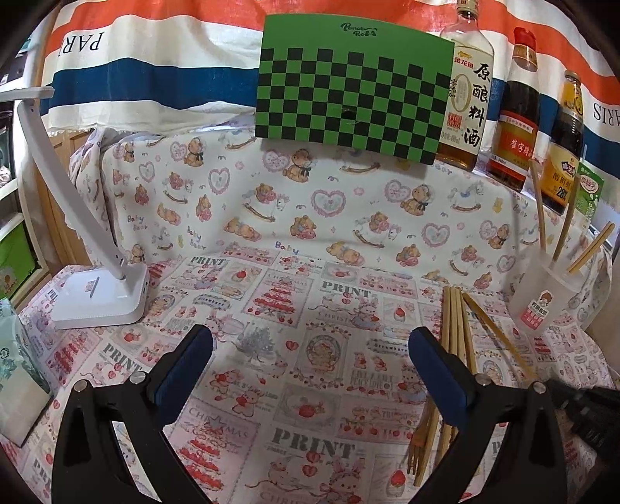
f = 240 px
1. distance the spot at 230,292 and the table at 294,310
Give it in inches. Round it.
3
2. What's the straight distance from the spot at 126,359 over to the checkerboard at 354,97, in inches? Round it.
12
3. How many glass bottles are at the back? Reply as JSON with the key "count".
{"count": 3}
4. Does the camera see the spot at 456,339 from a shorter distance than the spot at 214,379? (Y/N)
N
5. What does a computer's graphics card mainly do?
Renders images for display
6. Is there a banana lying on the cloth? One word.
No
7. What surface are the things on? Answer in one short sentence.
They are on a surface covered with a pink and white patterned cloth.
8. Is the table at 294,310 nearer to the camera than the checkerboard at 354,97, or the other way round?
checkerboard
